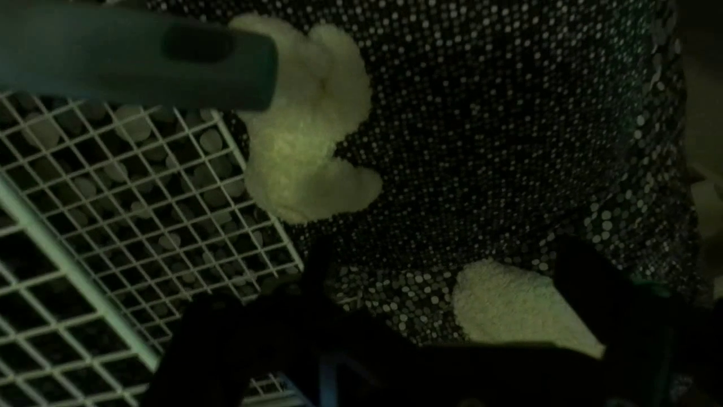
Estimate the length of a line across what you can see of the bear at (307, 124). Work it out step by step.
Real size ≈ 15.4 cm
Edge pixels: (296, 29), (318, 220)
Size in the image = √((318 − 296)² + (220 − 29)²) = 192 px
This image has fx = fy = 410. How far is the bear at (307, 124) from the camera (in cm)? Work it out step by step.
Depth = focal length × real size / size in the image = 410 × 15.4 / 192 = 32.9 cm
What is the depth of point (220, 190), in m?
0.390
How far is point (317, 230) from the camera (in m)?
0.410
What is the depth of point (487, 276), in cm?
55.3
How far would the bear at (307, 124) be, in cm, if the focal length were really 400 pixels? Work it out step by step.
Depth = focal length × real size / size in the image = 400 × 15.4 / 192 = 32.1 cm
